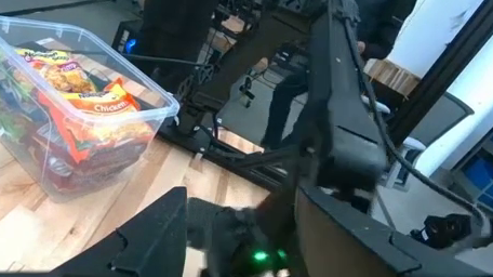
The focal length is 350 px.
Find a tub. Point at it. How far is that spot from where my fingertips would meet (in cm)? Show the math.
Where the fingertips would meet: pixel (247, 203), depth: about 11.0 cm
Tub: pixel (72, 116), depth: about 37.8 cm
Forward = object depth - fingertip depth = 37.8 - 11.0 = 26.8 cm
Right of the fingertips: about -16.4 cm
Down from the fingertips: about -4.7 cm
Total distance = sqrt(forward^2 + right^2 + down^2) = sqrt(26.8^2 + (-16.4)^2 + (-4.7)^2) = 31.8 cm
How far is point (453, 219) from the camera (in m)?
0.740
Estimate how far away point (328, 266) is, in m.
0.084
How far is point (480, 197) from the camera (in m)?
4.315
